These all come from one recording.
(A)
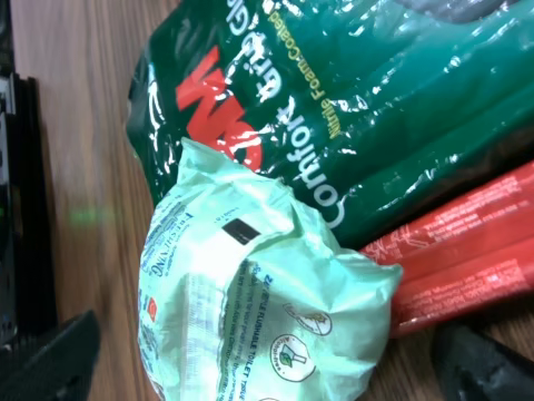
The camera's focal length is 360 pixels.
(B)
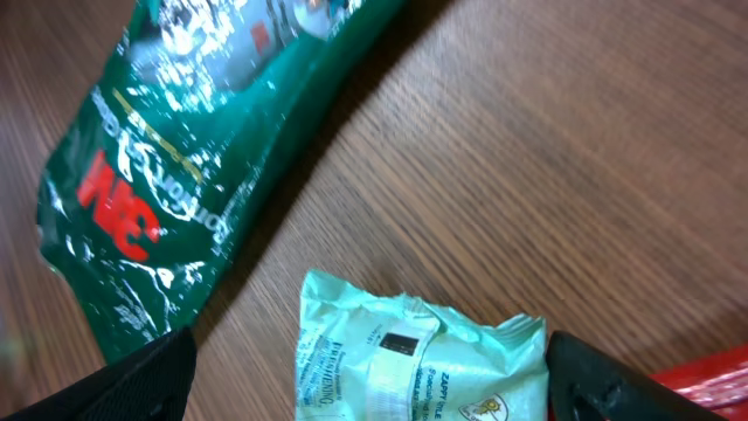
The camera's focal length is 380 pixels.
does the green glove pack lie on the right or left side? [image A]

Right

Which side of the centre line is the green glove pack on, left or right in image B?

Left

